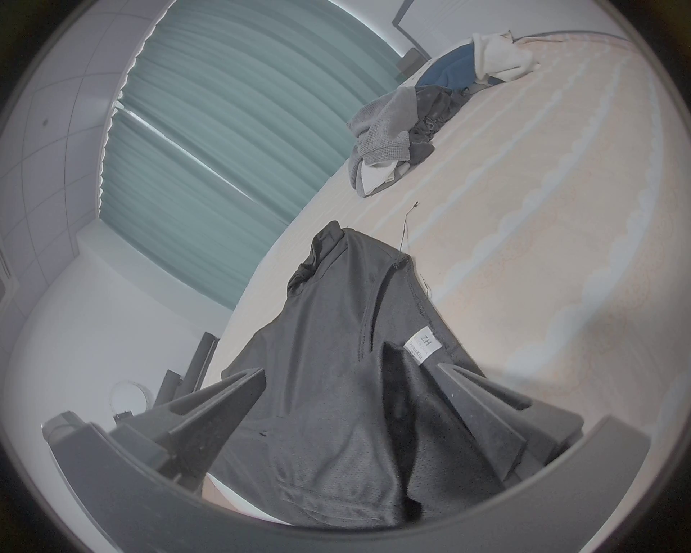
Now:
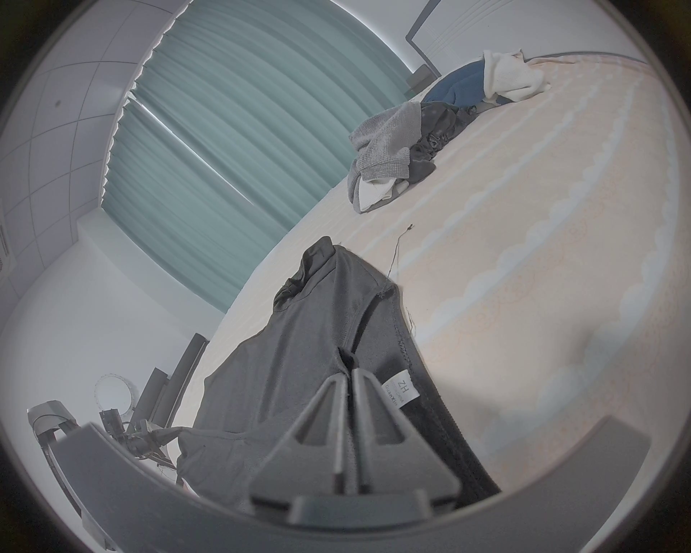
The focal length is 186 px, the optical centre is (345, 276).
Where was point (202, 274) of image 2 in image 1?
[206, 273]
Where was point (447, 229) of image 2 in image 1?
[451, 203]
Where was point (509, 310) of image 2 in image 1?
[512, 265]
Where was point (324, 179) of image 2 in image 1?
[322, 170]
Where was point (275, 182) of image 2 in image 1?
[272, 175]
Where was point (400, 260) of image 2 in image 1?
[409, 234]
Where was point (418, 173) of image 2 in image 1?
[418, 155]
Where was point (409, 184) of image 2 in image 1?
[410, 165]
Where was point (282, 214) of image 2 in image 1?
[282, 207]
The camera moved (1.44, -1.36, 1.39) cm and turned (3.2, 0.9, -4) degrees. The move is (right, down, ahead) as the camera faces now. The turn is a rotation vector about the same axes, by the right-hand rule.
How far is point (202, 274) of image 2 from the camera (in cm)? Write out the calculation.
Same point in image 1: (206, 273)
Lens distortion: too large to triangulate
Depth by eye ≈ 191.7 cm
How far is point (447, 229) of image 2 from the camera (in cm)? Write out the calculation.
Same point in image 1: (451, 203)
Lens distortion: too large to triangulate
Depth by eye ≈ 16.3 cm
